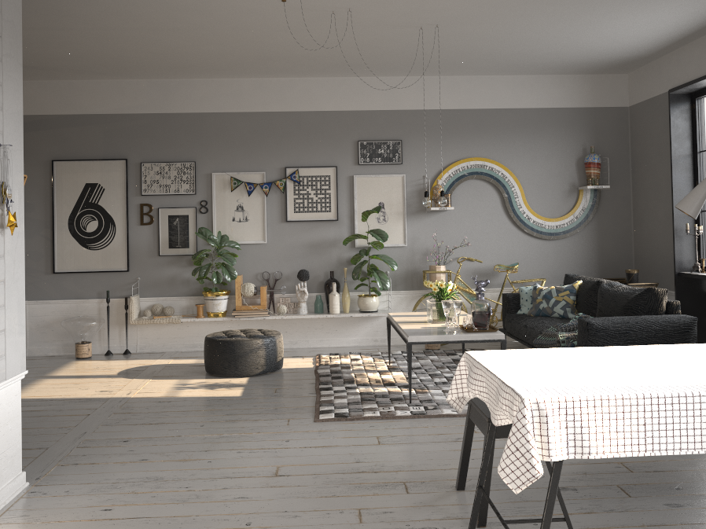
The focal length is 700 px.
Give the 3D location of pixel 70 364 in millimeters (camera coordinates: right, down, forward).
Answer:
(-2840, 999, 7070)

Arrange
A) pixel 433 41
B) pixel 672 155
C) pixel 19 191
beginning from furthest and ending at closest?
pixel 672 155 > pixel 433 41 > pixel 19 191

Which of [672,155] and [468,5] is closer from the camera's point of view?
[468,5]

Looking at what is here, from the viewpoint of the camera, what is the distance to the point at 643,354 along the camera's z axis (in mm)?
2719

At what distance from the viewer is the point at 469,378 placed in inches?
105

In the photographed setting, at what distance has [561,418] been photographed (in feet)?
6.85

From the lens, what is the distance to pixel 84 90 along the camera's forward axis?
24.6 feet

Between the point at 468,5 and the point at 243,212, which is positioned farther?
the point at 243,212

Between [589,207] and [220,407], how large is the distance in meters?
4.80

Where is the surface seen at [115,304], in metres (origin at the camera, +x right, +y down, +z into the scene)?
(-2.59, 0.43, 7.65)

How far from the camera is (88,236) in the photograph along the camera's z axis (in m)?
7.57

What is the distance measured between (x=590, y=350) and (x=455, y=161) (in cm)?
515

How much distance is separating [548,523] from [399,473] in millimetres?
1678

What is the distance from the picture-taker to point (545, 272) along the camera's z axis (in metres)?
7.89

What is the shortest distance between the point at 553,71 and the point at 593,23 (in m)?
1.86

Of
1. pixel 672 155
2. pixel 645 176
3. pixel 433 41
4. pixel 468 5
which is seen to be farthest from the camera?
pixel 645 176

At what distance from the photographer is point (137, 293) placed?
7.65 metres

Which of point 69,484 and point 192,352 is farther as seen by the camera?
point 192,352

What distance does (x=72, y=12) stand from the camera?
5176 millimetres

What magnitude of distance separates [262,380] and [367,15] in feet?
10.5

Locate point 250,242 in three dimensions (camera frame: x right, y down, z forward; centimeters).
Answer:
(-113, -24, 766)

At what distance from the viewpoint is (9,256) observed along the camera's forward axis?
344 cm

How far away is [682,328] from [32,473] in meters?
4.43
